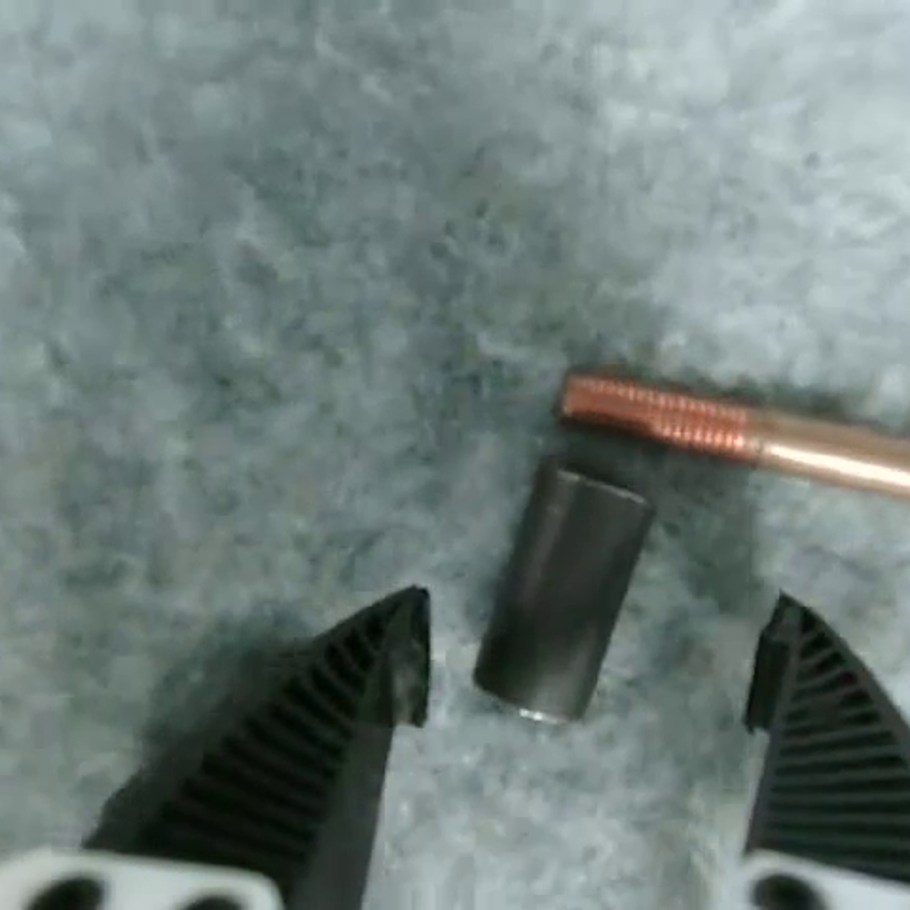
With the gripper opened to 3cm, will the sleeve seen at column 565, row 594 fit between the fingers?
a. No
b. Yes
b

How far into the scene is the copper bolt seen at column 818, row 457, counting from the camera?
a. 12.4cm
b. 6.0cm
a

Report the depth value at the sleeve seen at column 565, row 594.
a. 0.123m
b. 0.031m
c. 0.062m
a

